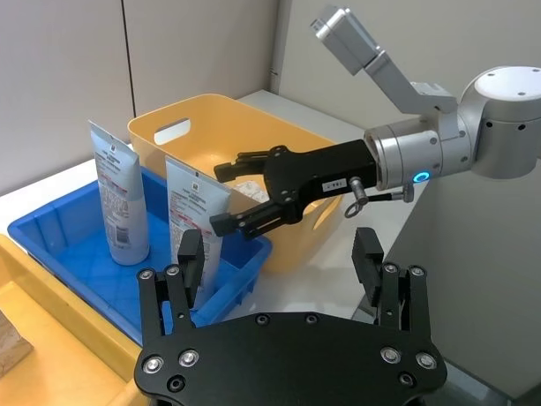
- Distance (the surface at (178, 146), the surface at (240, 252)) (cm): 22.8
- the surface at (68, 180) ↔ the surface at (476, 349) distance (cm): 120.1
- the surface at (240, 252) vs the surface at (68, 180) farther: surface at (68, 180)
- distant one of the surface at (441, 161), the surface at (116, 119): surface at (116, 119)
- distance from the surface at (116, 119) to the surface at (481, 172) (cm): 53.6
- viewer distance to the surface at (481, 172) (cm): 29.7
